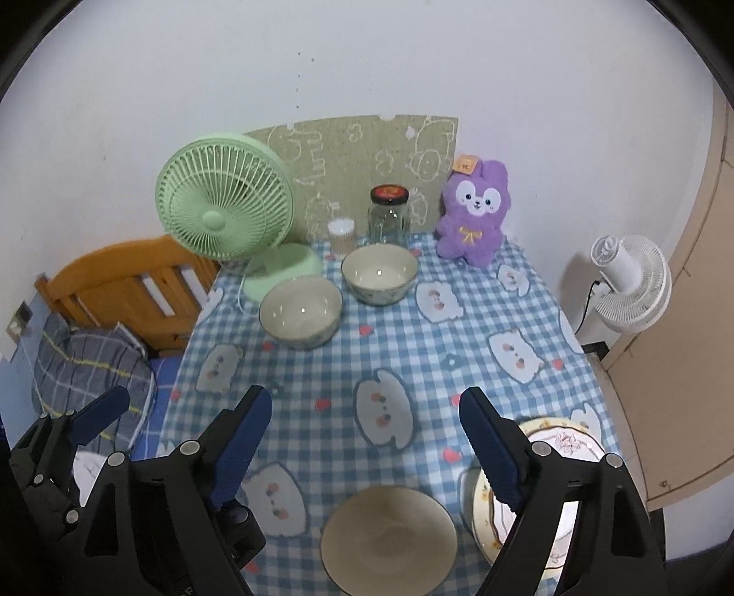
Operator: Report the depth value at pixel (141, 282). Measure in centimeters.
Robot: approximately 64.6 cm
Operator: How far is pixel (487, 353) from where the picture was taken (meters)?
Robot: approximately 0.412 m
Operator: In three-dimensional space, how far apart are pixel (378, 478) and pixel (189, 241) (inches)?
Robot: approximately 16.8 in
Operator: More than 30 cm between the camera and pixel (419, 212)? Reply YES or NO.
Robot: YES
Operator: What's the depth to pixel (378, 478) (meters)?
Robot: approximately 0.302 m
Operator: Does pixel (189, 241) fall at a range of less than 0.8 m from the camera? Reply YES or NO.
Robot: YES
